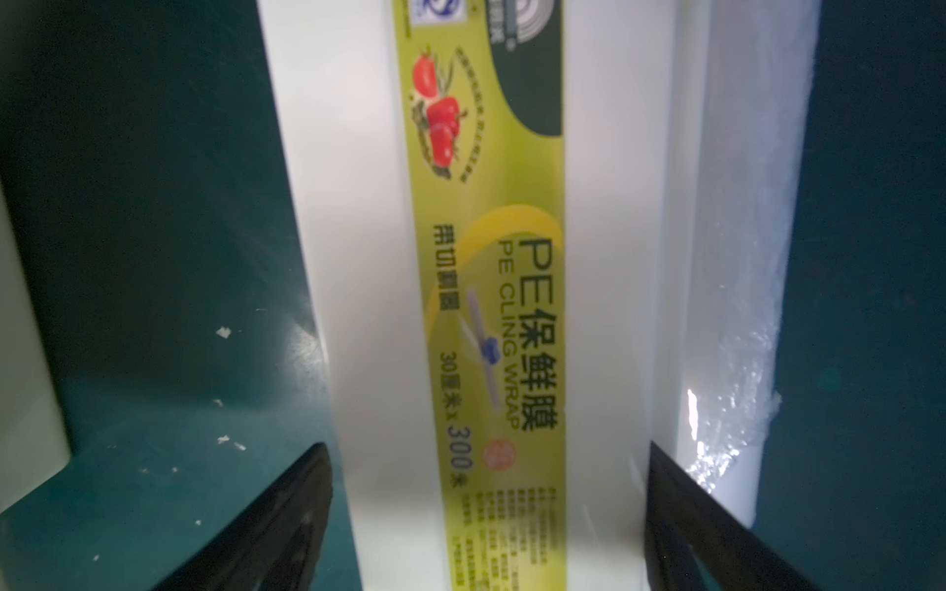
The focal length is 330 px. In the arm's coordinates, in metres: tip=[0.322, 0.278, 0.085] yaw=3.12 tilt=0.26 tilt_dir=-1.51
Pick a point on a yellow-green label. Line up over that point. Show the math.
Yellow-green label: pixel (478, 50)
Going straight down, the gripper lands at: (474, 471)
Offset right in the picture ≈ 0.000 m
Offset up in the picture ≈ 0.094 m
Picture right, in the arm's axes = (cos(yaw), sin(yaw)) = (cos(3.12), sin(3.12)) = (-1.000, 0.022)
Picture up, in the arm's axes = (-sin(yaw), cos(yaw)) = (-0.022, -1.000)
Move = offset right × picture right + offset up × picture up = 0.000 × (-1.000, 0.022) + 0.094 × (-0.022, -1.000) = (-0.002, -0.094) m
Goal = tip + move = (0.322, 0.278) + (-0.002, -0.094) = (0.320, 0.184) m
Distance to move = √((-0.002)² + (-0.094)²) = 0.094 m
Lined up before moving (within 0.02 m)? 0.094 ≥ 0.02, so no
